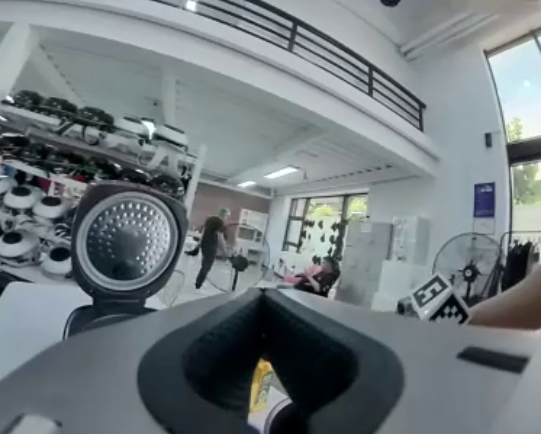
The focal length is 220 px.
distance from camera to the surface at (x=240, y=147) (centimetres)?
Approx. 409.8 centimetres
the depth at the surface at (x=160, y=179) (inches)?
Approx. 65.7 inches
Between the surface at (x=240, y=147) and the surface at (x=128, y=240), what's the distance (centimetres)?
Approx. 392.4 centimetres
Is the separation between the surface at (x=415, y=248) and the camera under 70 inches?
No
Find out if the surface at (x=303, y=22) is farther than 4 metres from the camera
No
